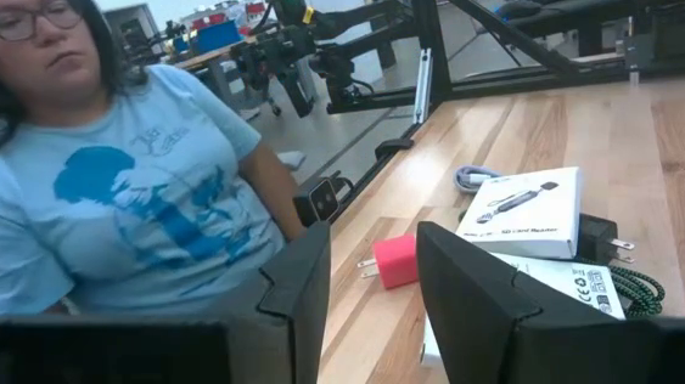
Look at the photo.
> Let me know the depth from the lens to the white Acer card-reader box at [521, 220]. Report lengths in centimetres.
Roughly 30.6cm.
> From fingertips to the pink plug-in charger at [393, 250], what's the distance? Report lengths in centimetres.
Roughly 24.4cm.
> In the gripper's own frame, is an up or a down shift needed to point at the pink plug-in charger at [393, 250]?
Down.
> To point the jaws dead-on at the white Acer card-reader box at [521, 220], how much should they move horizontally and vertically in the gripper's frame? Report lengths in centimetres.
Right 13.2cm; down 9.0cm.
